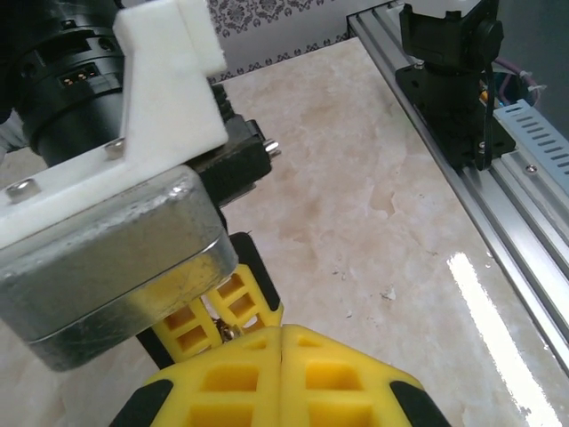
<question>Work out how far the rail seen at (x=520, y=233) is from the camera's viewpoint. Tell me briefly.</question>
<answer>Roughly 32.8 centimetres.</answer>
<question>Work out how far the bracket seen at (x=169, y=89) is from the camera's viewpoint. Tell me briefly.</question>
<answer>Roughly 6.7 centimetres.</answer>
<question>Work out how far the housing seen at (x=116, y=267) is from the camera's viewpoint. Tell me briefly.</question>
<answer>Roughly 6.2 centimetres.</answer>
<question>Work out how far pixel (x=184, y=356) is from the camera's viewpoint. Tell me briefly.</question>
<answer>Roughly 13.1 centimetres.</answer>
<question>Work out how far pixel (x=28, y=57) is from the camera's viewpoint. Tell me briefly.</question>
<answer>Roughly 12.2 centimetres.</answer>
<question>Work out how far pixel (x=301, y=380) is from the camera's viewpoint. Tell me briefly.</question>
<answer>Roughly 6.5 centimetres.</answer>
